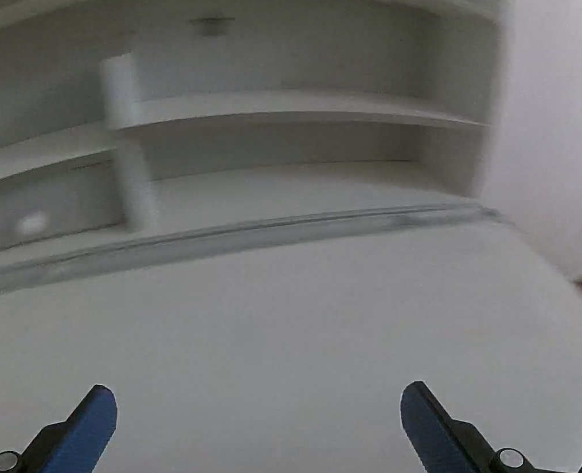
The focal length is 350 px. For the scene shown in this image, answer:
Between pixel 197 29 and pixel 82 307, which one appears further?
pixel 197 29

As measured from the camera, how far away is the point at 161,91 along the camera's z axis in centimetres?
42.8

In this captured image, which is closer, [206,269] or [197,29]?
[206,269]

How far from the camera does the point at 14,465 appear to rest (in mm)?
47

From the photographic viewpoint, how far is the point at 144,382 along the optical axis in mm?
219

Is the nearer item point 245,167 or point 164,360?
point 164,360

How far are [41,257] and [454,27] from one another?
667 millimetres

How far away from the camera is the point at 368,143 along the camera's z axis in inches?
22.71

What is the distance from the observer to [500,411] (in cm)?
21.3

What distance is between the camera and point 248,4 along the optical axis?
0.403 metres

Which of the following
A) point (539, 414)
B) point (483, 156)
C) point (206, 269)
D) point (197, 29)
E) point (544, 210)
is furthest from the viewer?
point (544, 210)

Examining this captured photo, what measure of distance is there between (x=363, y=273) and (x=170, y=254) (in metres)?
0.195

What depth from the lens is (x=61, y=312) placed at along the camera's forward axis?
0.265 metres

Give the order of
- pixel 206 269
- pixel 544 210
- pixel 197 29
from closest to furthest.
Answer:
1. pixel 206 269
2. pixel 197 29
3. pixel 544 210

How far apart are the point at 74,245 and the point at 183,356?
0.211 meters

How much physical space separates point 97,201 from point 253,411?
0.941ft

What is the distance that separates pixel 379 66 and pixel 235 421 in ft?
1.732

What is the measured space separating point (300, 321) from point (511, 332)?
0.208 metres

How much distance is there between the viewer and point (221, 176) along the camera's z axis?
1.658 feet

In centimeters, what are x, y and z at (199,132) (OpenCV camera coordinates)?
(-12.7, -15.2, 48.0)

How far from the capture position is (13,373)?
0.665ft

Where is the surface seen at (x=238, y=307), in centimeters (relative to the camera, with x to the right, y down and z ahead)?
(-4.4, 5.9, 29.1)

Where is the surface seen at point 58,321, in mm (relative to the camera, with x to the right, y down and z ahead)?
(-205, 70, 256)
